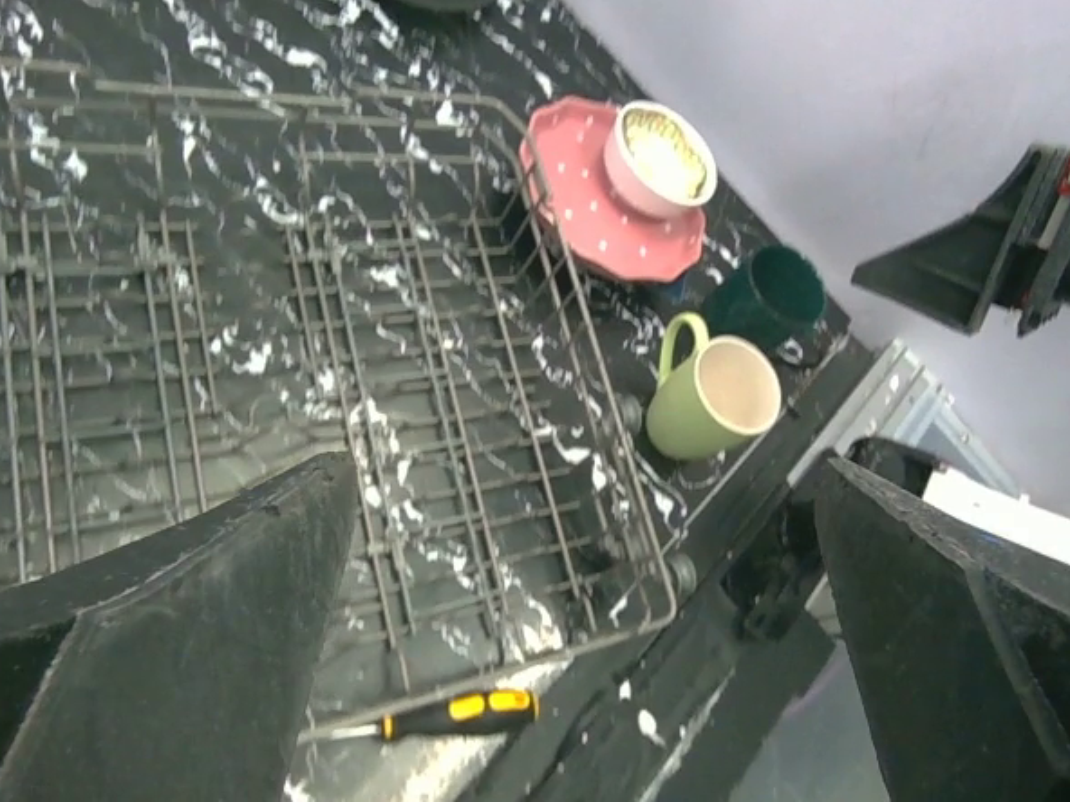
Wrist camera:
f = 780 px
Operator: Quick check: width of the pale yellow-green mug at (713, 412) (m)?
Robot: 0.100m
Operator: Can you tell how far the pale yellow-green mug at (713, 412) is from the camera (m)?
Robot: 0.591m
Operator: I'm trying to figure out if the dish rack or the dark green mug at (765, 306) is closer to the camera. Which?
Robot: The dish rack
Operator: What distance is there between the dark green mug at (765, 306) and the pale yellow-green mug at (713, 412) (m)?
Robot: 0.154m
